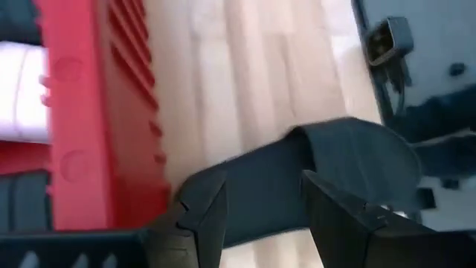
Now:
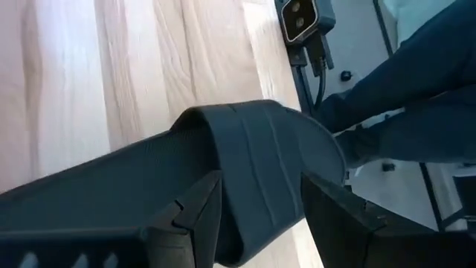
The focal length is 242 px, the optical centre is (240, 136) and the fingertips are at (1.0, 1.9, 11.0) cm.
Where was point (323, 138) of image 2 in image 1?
[398, 146]
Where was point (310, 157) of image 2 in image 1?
[387, 164]
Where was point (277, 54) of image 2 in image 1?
[360, 76]
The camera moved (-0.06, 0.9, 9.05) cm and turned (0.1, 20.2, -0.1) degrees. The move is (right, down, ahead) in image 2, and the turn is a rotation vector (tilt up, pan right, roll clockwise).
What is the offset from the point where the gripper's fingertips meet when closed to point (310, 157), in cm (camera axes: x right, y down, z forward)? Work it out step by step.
Match in image 1: (387, 164)
Lens distortion: small, but the parallax is too slight for a reliable depth
Depth ≈ 19.5 cm
Right of the camera = (x - centre x) × depth / focal length = (310 - 240) × 19.5 / 242 = 5.6 cm
Down from the camera = (y - centre y) × depth / focal length = (157 - 136) × 19.5 / 242 = 1.7 cm
From the fingertips = (right, down, depth) - fingertips = (5.6, 1.7, 19.5) - (1.0, 1.9, 11.0) = (4.6, -0.2, 8.5) cm
Would closing now pinch that exact spot? no
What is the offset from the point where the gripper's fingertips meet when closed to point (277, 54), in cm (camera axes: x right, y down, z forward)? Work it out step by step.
Match in image 1: (360, 76)
Lens distortion: small
With the camera's turn undone = (360, 76) rotated by (-0.1, -20.2, 0.1) degrees = (266, 82)
Parallax in y = 82 - 54 = 28 px
Pixels from centre = 82 - 136 = -54 px
Depth = (focal length × move down - pixels from centre × move ahead) / parallax = (242 × 0.9 - (-54) × 9.05) / 28 = (217.8 - (-488.7)) / 28 = 706.5 / 28 = 25.2 cm
Right of the camera = (x - centre x) × depth / focal length = (277 - 240) × 25.2 / 242 = 3.9 cm
Down from the camera = (y - centre y) × depth / focal length = (54 - 136) × 25.2 / 242 = -8.5 cm
From the fingertips = (right, down, depth) - fingertips = (3.9, -8.5, 25.2) - (1.0, 1.9, 11.0) = (2.9, -10.4, 14.2) cm
Would closing now pinch that exact spot? no
